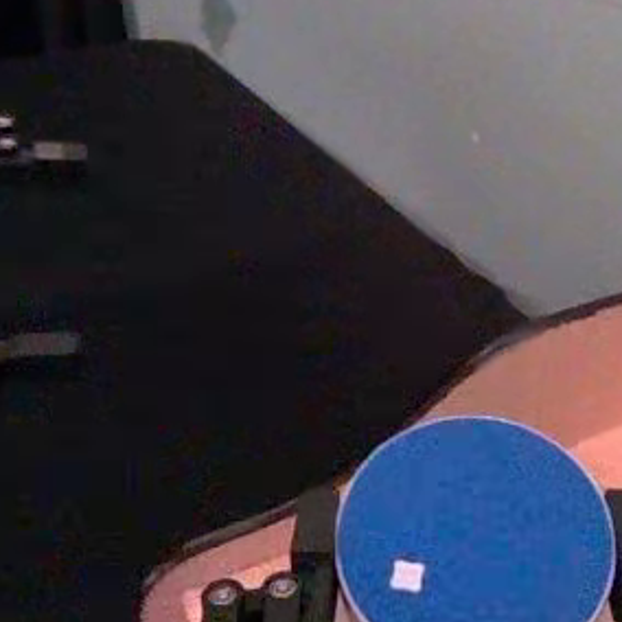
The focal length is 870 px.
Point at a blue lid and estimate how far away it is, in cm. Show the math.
Pixel: (474, 533)
Opposite edges: (338, 546), (614, 546)
Span in the image = 614 - 338 = 276 px
True span: about 4.5 cm
Distance from the camera = focal length * true span / span in the image = 870 * 4.5 / 276 = 14.2 cm
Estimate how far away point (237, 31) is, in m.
0.694
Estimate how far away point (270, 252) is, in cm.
50.8
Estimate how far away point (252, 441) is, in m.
0.386
